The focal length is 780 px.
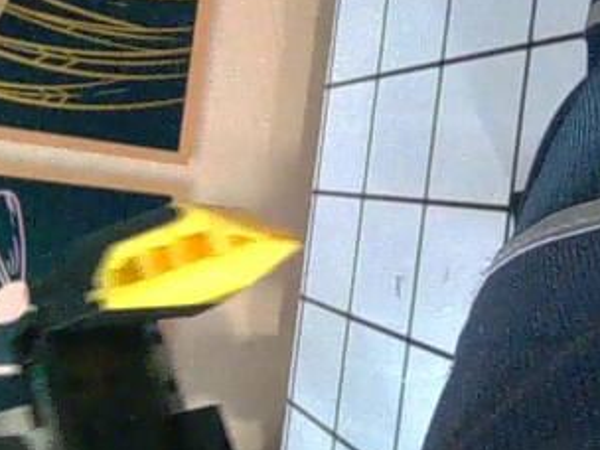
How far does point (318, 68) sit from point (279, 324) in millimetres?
272

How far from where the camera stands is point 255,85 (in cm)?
80.2

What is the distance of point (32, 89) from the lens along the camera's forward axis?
0.734 meters

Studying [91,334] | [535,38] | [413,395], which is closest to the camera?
[91,334]

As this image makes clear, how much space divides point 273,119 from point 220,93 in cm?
6.0

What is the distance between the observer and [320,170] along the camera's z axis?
2.399ft

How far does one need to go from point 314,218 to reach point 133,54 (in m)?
0.233

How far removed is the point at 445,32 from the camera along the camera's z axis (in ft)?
1.810

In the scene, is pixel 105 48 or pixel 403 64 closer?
pixel 403 64

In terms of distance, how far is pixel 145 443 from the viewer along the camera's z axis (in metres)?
0.274

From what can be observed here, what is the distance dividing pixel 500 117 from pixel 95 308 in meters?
0.307

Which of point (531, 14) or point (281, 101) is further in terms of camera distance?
point (281, 101)

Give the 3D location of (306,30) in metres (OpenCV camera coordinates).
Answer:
(0.008, -0.202, 0.813)

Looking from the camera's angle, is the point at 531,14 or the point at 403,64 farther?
the point at 403,64

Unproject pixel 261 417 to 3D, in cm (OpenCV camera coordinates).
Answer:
(-3.9, 20.2, 83.1)

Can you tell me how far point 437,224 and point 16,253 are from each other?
40.4 centimetres

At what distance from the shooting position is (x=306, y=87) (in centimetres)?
81.8

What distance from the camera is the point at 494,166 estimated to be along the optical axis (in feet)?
1.574

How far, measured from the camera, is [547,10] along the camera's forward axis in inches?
17.56

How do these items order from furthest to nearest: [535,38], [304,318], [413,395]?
[304,318] → [413,395] → [535,38]

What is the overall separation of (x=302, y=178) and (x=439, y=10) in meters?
0.307

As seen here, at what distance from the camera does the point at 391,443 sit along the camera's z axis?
0.563 meters

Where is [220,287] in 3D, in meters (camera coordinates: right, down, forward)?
(-0.026, 0.021, 0.264)
